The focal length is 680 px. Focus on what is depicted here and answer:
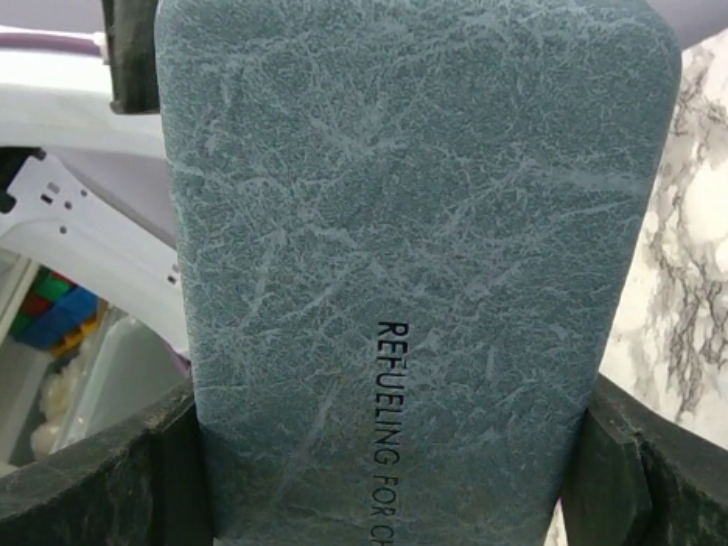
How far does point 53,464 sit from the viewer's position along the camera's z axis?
9.2cm

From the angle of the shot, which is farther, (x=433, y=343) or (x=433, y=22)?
(x=433, y=343)

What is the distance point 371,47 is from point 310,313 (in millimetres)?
40

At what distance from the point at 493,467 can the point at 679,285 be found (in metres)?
0.42

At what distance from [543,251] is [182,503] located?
0.07 meters

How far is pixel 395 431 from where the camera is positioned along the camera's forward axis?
0.367 ft

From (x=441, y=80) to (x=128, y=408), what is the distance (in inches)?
39.71

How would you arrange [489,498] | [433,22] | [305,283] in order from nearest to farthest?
[433,22] → [305,283] → [489,498]

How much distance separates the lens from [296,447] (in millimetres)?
116

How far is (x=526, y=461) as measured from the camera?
0.11 metres

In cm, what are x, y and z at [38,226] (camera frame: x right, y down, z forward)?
(-21.6, -3.1, 47.1)

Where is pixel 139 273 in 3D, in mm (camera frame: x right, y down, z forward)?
(-165, 0, 516)

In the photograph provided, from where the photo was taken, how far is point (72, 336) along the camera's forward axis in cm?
262.6

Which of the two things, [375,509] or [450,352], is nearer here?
[450,352]

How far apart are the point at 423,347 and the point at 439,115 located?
0.04 m

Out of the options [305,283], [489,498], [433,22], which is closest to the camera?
[433,22]

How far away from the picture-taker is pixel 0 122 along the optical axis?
1.278 ft

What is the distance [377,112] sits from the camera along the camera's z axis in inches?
3.31

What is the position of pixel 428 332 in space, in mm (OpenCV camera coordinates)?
(10, 9, 101)

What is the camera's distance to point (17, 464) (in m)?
2.38

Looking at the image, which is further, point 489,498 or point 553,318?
point 489,498

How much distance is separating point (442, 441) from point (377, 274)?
34 mm

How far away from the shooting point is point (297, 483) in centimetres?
12.1
